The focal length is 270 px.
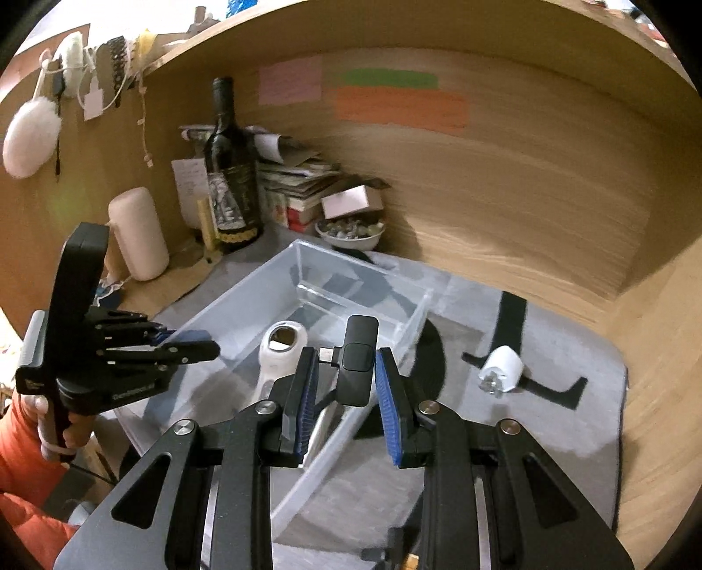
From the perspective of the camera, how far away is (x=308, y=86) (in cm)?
36.2

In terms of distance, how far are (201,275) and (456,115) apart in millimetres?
452

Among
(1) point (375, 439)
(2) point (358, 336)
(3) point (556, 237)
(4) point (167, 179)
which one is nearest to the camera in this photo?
(2) point (358, 336)

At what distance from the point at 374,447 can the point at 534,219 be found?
357mm

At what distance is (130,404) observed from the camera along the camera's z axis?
199 millimetres

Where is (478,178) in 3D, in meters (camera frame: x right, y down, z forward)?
(0.190, -0.160, 0.326)

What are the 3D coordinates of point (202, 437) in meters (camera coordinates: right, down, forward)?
(-0.044, 0.045, 0.066)

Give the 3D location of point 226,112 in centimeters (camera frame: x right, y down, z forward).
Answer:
(-15.5, -23.4, 27.4)

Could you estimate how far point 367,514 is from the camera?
15.2cm

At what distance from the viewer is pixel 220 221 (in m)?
0.35

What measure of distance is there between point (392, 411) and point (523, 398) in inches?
9.25

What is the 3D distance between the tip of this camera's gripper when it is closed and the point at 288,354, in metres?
0.11

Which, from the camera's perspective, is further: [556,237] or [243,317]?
[556,237]

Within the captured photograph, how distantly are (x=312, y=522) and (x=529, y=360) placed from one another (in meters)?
0.28

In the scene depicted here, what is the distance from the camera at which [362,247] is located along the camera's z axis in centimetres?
39.3

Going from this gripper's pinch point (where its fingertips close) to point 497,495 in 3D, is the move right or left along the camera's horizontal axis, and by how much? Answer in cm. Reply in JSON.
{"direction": "right", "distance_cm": 4.0}

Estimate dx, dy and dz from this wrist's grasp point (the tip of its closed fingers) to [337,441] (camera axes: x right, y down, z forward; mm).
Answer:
(-5, 51, 12)

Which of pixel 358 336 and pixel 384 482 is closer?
pixel 358 336

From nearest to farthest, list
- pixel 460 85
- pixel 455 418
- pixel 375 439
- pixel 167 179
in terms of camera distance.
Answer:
1. pixel 455 418
2. pixel 375 439
3. pixel 460 85
4. pixel 167 179

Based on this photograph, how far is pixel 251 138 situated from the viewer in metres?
0.32

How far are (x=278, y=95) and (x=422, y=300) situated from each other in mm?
447

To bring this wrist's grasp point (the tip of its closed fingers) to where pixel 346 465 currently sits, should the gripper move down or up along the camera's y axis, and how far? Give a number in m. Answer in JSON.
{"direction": "down", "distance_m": 0.104}

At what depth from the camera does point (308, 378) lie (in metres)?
0.10

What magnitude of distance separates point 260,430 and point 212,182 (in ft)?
1.14

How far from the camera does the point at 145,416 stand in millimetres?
196

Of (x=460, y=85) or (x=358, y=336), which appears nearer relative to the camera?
(x=358, y=336)

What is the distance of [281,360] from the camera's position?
224 mm
